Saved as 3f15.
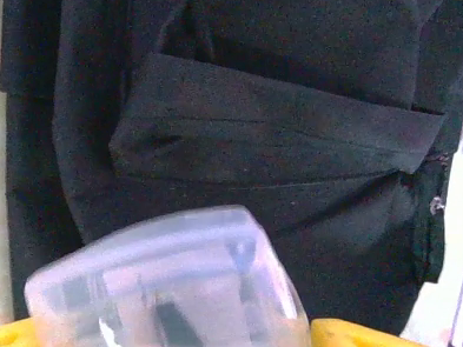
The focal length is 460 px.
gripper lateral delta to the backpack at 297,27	45 millimeters right
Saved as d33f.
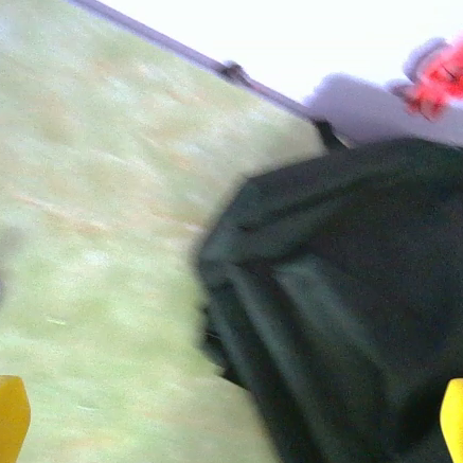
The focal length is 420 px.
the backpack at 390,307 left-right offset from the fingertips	107 millimeters right
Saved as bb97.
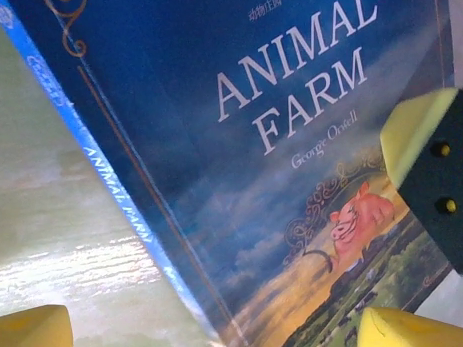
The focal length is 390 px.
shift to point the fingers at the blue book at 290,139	25 millimeters right / 19 millimeters up
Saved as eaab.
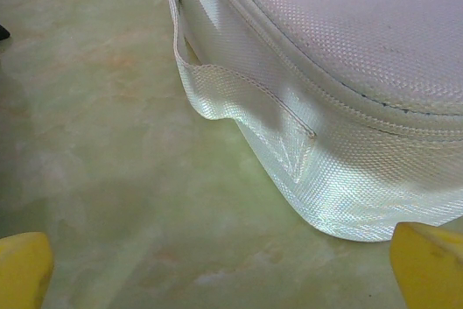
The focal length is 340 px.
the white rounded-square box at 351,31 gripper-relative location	43 millimeters right / 49 millimeters up / 42 millimeters forward
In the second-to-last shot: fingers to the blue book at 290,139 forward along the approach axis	54 millimeters
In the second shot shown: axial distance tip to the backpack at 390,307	164 millimeters
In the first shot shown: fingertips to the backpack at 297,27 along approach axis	125 millimeters
